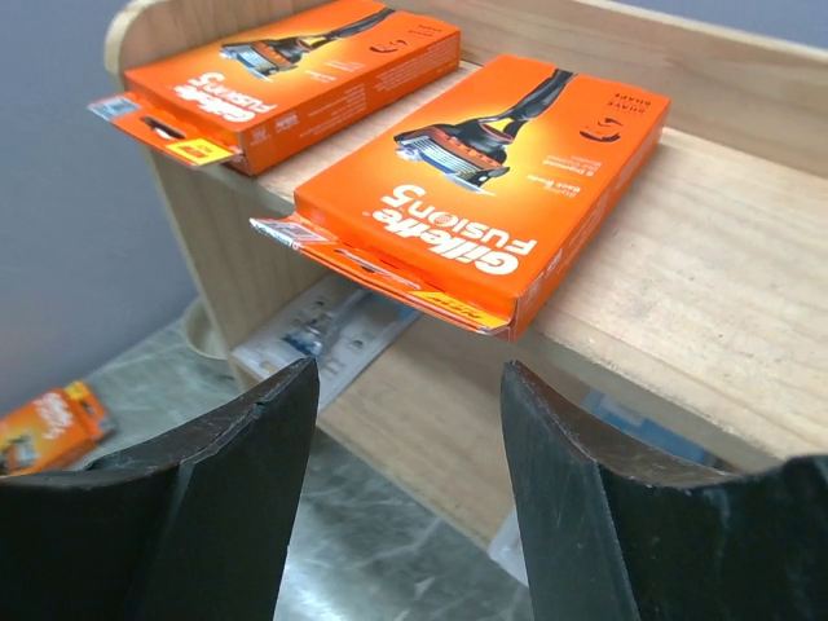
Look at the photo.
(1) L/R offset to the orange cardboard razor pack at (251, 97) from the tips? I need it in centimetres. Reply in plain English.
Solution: Something like 8 cm to the left.
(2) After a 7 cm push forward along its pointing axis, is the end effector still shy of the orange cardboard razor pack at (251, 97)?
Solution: Yes.
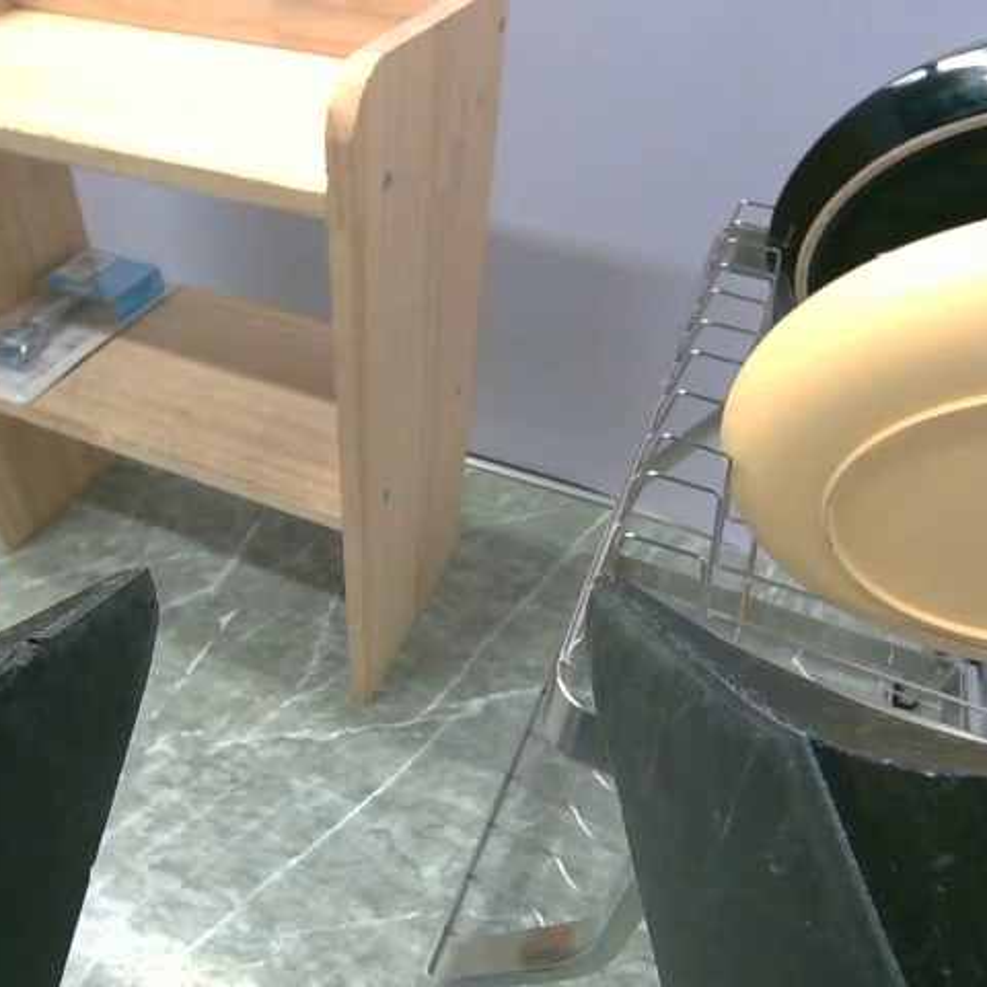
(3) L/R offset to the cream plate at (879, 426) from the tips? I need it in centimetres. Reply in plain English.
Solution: Something like 15 cm to the right.
